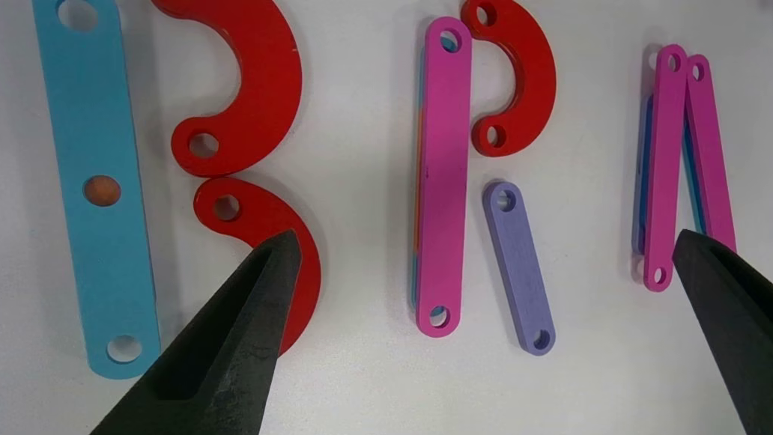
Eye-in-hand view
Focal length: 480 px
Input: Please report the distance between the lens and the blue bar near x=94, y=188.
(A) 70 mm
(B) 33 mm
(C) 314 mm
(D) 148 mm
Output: D
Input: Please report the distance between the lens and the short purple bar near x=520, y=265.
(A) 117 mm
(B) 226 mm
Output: B
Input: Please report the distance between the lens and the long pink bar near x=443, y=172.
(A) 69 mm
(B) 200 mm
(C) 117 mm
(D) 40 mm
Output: B
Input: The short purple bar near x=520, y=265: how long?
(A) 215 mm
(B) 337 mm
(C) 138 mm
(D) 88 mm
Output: D
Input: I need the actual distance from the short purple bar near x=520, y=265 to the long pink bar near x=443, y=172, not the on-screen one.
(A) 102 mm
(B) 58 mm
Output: B
